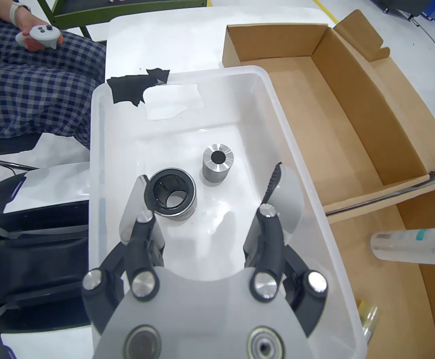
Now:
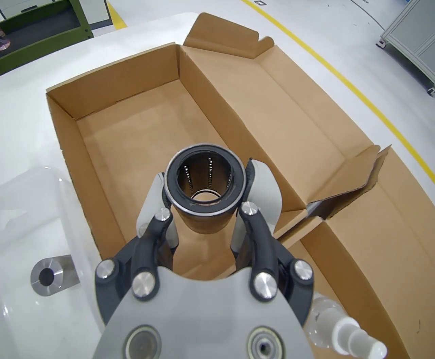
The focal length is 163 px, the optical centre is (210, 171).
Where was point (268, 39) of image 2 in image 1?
[387, 50]
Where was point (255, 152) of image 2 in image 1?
[386, 124]
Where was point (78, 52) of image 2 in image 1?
[225, 13]
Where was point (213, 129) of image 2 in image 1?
[336, 103]
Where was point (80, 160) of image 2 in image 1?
hidden
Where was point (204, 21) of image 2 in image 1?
[355, 17]
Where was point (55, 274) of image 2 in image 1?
[227, 156]
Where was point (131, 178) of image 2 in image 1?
hidden
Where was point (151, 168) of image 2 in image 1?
hidden
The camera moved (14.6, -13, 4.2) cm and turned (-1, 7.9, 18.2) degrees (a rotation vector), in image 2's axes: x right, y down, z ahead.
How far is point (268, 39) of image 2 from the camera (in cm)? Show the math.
Same point in image 1: (387, 50)
Lens distortion: too large to triangulate
Depth by eye ≈ 35.0 cm
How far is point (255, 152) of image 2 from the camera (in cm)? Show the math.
Same point in image 1: (386, 124)
Lens distortion: too large to triangulate
Depth by eye ≈ 21.9 cm
